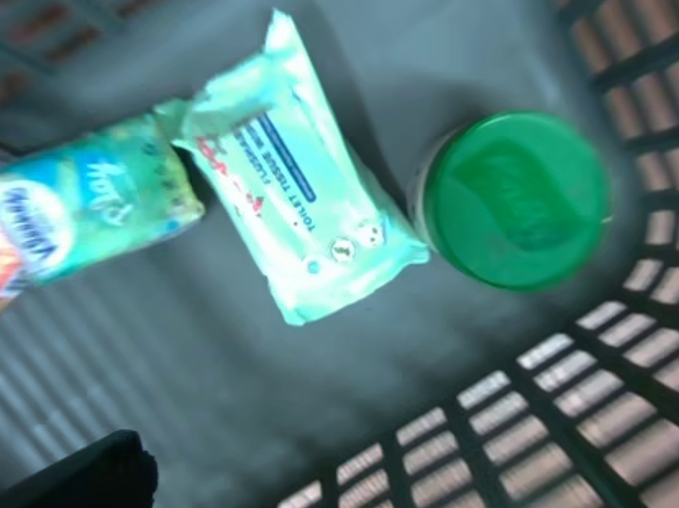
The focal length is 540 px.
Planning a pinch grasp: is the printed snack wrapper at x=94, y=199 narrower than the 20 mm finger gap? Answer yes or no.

no

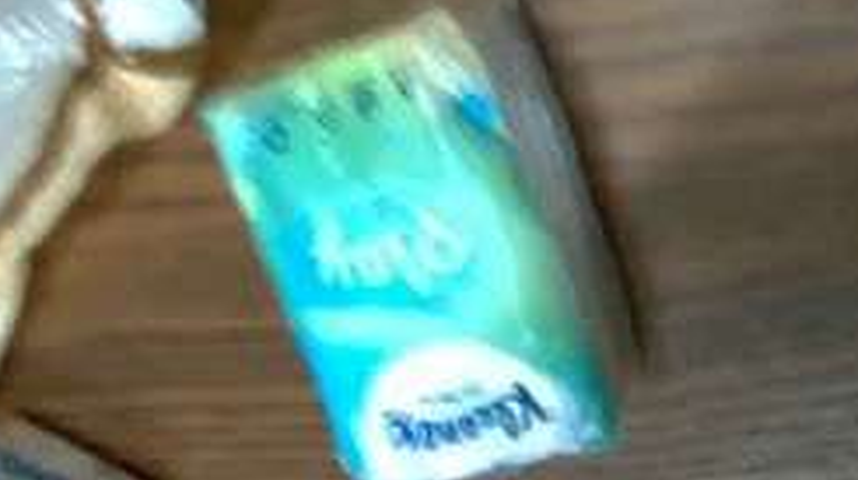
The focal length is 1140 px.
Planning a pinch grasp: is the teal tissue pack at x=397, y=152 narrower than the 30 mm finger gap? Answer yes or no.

no

